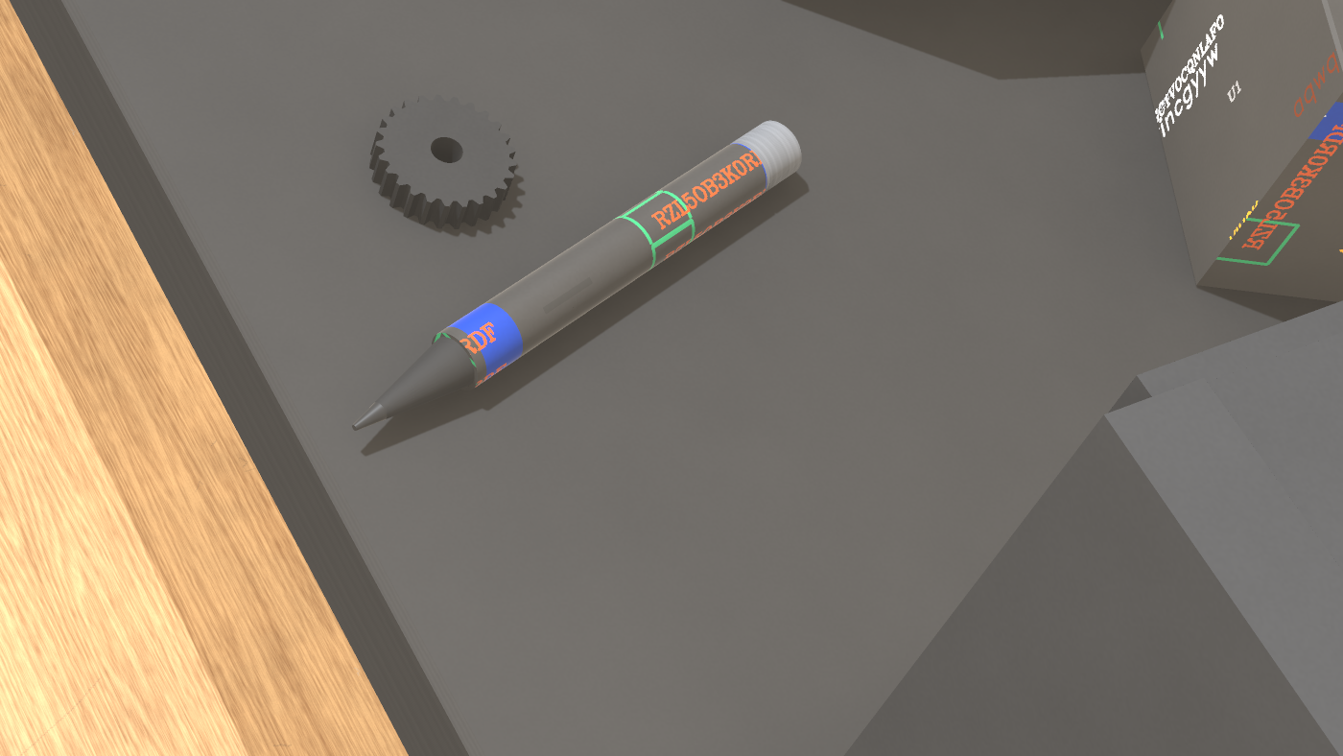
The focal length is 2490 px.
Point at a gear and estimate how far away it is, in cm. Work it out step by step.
Position in the image: (435, 180)
Opposite edges: (375, 138), (510, 186)
Apparent span = sqrt((510 - 375)**2 + (186 - 138)**2) = 143 px
Real span ~ 3.0 cm
Depth = focal length * real span / apparent span = 2490 * 3.0 / 143 = 52.2 cm
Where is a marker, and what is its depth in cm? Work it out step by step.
Position in the image: (592, 271)
Opposite edges: (556, 256), (591, 308)
Apparent span = sqrt((591 - 556)**2 + (308 - 256)**2) = 63 px
Real span ~ 1.3 cm
Depth = focal length * real span / apparent span = 2490 * 1.3 / 63 = 51.4 cm
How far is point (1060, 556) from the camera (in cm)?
31.0
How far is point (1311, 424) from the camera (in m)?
0.304
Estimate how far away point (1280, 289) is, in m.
0.580
